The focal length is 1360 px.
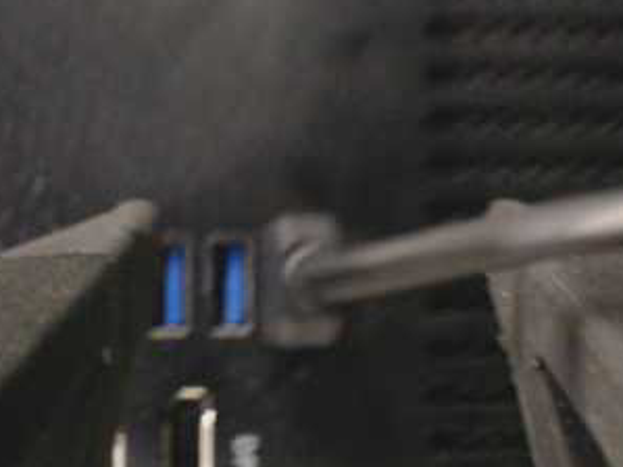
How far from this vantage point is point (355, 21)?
181mm

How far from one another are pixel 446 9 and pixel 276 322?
0.05 meters

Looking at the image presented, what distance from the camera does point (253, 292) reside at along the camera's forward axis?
0.18 m

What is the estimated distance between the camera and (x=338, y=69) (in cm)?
18.1

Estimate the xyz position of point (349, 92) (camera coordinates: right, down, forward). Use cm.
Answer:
(0.5, -1.9, 18.1)

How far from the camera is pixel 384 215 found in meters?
0.18

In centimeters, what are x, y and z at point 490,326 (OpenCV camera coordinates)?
(2.4, 1.3, 18.3)

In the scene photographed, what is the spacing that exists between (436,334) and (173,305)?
3.5 centimetres

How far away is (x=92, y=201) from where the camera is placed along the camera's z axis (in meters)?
0.18

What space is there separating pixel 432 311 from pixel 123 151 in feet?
0.15

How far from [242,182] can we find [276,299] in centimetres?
1.6

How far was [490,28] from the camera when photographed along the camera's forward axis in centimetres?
18.3

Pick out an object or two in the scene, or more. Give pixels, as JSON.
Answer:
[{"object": "USB plug", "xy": [294, 280]}]

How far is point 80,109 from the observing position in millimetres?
178

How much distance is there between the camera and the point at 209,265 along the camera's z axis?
0.591ft
